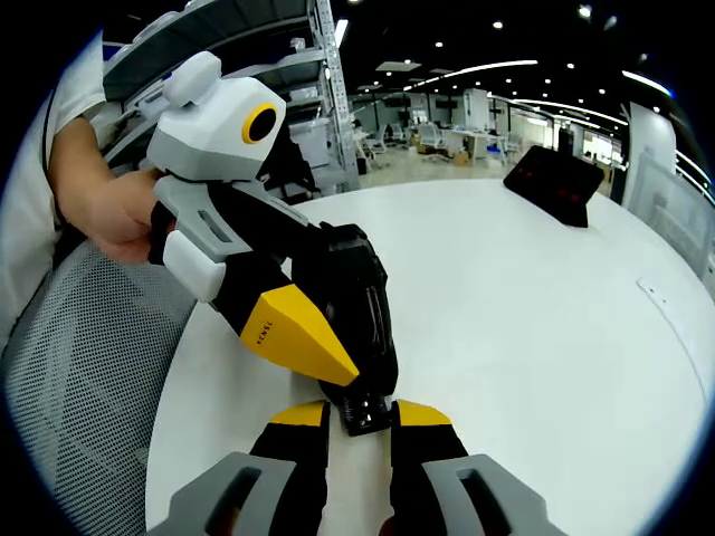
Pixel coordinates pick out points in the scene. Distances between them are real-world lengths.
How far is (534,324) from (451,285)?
86 millimetres

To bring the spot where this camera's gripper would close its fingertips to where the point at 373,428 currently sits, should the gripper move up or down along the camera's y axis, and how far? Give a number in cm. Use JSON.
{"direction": "down", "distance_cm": 2.0}

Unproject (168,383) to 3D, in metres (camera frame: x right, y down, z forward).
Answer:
(-0.184, 0.094, 0.155)

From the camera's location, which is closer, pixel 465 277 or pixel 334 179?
pixel 465 277

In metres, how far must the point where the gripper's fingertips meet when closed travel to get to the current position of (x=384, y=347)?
0.03

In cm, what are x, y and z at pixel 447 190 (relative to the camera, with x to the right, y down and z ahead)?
(17.2, -18.7, 42.3)

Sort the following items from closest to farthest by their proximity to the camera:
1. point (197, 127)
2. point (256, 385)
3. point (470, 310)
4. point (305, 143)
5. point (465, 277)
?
point (197, 127), point (256, 385), point (470, 310), point (465, 277), point (305, 143)

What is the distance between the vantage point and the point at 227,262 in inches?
3.40

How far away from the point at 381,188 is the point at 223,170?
0.42 meters

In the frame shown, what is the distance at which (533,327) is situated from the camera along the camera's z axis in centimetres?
15.5

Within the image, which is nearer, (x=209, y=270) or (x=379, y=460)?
(x=209, y=270)

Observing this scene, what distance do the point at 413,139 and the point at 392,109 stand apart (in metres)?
1.10

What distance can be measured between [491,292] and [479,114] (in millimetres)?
5743

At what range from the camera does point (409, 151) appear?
14.371 ft

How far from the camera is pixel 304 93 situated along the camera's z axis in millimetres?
1522

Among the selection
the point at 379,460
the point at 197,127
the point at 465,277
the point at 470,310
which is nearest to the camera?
the point at 197,127

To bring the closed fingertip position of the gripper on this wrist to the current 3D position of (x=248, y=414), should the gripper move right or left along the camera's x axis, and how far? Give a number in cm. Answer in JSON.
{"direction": "left", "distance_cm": 8.3}

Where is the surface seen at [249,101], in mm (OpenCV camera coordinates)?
(-56, -92, 82)

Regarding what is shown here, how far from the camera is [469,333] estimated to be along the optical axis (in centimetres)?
16.5

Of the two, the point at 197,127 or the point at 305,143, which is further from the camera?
the point at 305,143

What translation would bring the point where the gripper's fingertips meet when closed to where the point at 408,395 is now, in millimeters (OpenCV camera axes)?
(26, 9, 12)

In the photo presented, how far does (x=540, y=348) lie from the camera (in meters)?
0.14

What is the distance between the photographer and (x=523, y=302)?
0.580 ft

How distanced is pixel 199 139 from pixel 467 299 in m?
0.22

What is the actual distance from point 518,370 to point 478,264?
0.13 meters

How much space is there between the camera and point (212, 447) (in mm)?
112

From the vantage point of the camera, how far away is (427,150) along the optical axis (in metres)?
4.09
